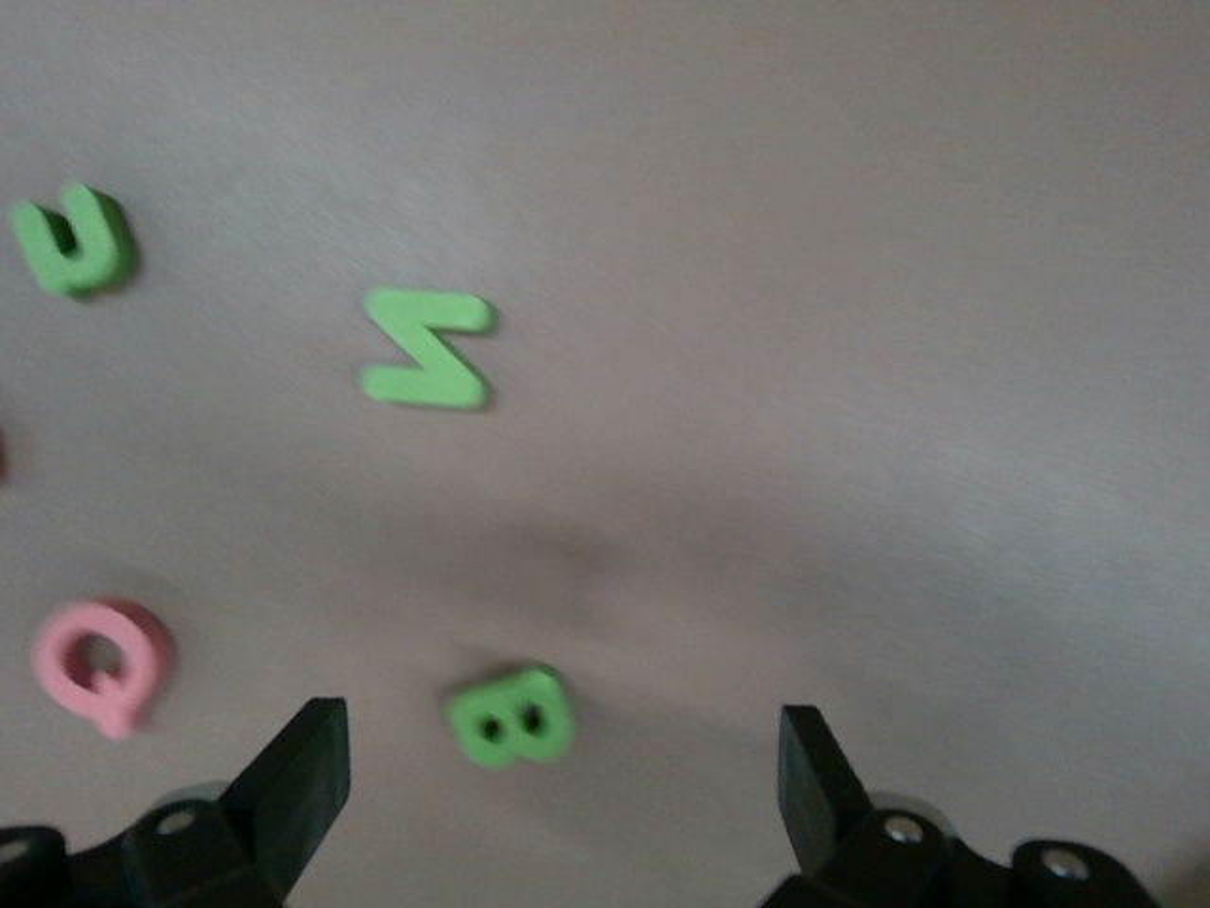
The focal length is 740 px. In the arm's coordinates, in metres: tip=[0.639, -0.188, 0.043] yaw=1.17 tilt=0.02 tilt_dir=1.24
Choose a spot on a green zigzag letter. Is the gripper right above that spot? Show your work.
Green zigzag letter: pixel (443, 379)
Going straight down, the gripper lands at: (572, 663)
Offset right in the image ~ -0.032 m
Offset up in the image ~ 0.082 m
Image right, in the arm's axes = (cos(yaw), sin(yaw)) = (cos(1.17), sin(1.17)) = (0.390, 0.921)
Image up, in the arm's axes = (-sin(yaw), cos(yaw)) = (-0.921, 0.390)
Move = offset right * image right + offset up * image up = -0.032 * (0.390, 0.921) + 0.082 * (-0.921, 0.390) = (-0.088, 0.003) m
New position = tip + move = (0.639, -0.188) + (-0.088, 0.003) = (0.551, -0.185) m
Length of the move = sqrt((-0.088)**2 + 0.003**2) = 0.088 m
Lined up (within 0.02 m)? 0.088 >= 0.02, so no
